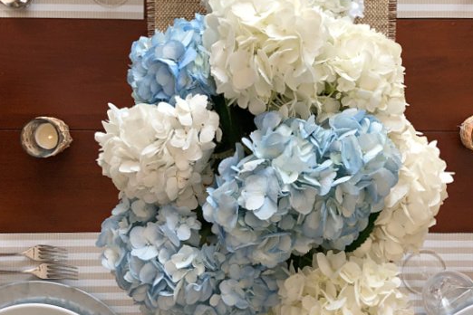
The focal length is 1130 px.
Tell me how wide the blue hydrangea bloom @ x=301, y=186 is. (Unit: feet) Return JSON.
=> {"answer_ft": 0.6}
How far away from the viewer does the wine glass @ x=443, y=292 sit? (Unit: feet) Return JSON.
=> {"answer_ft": 4.8}
